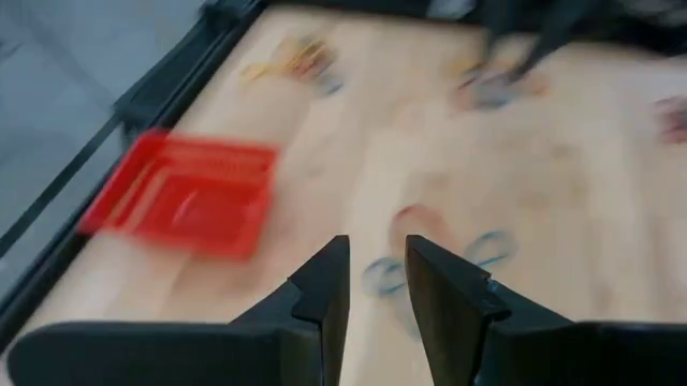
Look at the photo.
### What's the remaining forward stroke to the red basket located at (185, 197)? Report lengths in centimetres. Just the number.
25.9

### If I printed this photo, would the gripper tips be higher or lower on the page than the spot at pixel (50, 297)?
higher

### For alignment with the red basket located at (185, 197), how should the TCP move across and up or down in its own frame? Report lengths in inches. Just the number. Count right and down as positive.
-7.4, 3.0

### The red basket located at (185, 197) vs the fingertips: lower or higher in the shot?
higher

